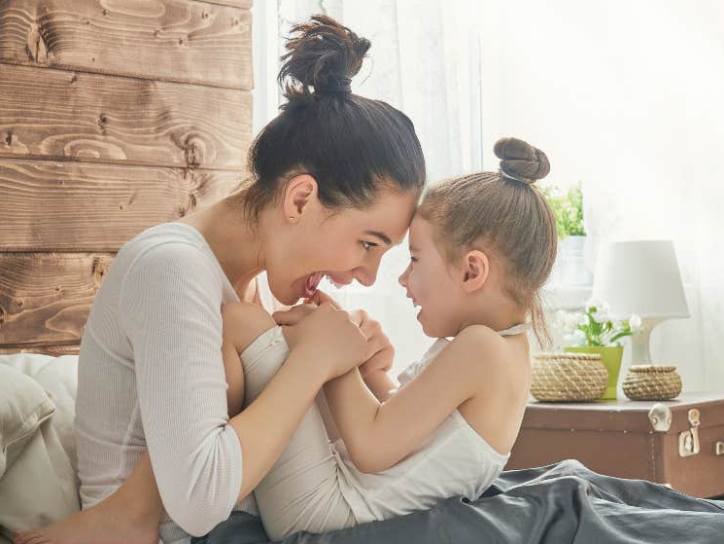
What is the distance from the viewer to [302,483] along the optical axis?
1.68 metres

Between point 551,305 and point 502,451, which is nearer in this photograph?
point 502,451

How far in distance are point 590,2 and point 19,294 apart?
222 centimetres

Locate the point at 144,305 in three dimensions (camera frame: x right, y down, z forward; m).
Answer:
(-0.27, 0.04, 1.59)

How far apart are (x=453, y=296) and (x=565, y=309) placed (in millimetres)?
1824

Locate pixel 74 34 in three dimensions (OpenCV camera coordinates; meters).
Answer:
(-0.52, -0.43, 2.33)

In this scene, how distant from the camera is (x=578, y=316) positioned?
10.1 feet

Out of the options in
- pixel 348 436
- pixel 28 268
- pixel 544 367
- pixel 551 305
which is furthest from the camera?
pixel 551 305

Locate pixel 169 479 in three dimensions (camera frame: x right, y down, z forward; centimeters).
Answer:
(-23, 25, 151)

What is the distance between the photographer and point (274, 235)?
5.92 feet

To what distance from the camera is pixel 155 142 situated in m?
2.44

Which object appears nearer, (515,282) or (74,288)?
(515,282)

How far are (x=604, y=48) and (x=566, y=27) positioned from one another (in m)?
0.18

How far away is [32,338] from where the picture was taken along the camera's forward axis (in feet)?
7.38

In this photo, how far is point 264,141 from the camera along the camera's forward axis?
1817mm

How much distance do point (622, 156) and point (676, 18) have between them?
511 millimetres

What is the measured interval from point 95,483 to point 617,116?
2.50 metres

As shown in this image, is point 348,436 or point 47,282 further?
point 47,282

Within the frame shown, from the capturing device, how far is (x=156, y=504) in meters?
1.66

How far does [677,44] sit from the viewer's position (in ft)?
12.9

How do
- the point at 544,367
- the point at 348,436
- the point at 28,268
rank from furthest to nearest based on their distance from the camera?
the point at 544,367
the point at 28,268
the point at 348,436

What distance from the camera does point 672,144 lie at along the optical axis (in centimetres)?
387

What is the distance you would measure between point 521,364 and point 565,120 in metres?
1.95
